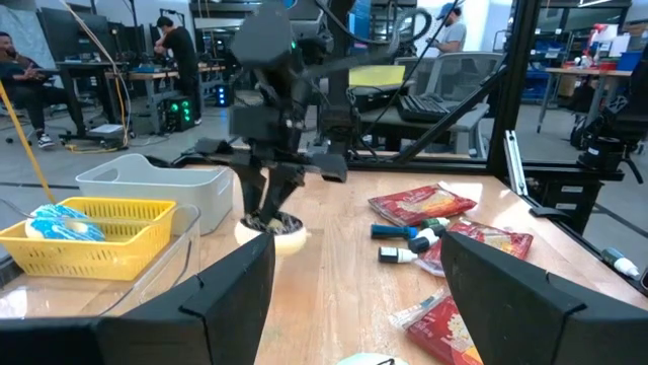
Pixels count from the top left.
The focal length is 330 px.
Position of the donut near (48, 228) w.r.t. the fingertips, camera axes x right, y down, z forward, in inches. Answer: (-12.9, 1.2, 10.2)
